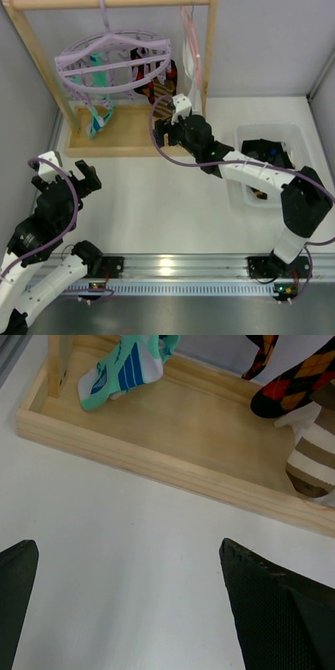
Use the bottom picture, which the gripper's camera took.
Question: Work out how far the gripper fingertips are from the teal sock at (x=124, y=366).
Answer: 32.9 cm

